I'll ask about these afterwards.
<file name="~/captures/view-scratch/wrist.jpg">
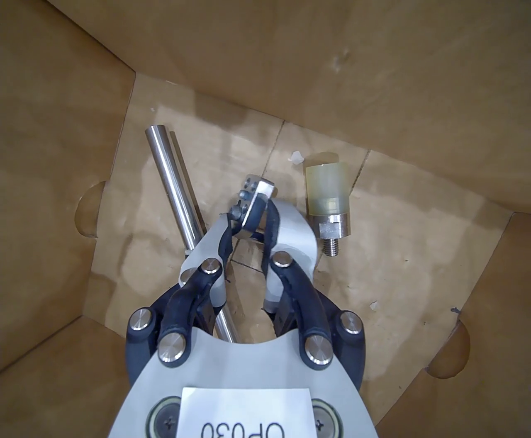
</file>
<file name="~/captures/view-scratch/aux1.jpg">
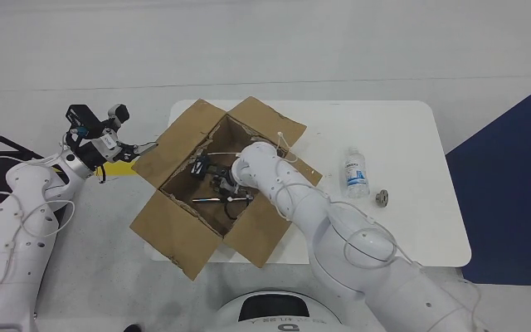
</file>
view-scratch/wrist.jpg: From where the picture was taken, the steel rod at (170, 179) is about 133 mm away.
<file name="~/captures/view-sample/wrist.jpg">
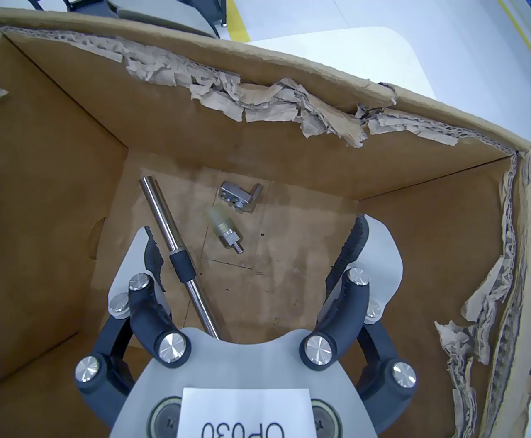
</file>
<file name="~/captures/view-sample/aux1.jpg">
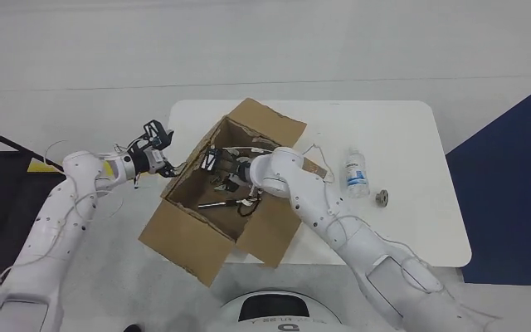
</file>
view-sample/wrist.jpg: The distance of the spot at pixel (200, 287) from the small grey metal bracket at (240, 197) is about 108 mm.
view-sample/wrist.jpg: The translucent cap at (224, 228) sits 218 mm from the camera.
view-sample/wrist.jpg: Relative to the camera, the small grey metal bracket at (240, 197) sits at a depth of 221 mm.
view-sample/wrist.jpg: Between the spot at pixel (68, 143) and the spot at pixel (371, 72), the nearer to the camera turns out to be the spot at pixel (68, 143).
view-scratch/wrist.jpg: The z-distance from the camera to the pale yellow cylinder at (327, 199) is 118 mm.
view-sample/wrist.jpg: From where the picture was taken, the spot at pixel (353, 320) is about 65 mm away.
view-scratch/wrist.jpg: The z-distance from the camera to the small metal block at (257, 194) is 125 mm.
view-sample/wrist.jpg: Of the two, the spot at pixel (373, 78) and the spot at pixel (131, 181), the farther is the spot at pixel (373, 78).
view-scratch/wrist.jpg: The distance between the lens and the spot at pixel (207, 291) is 78 mm.
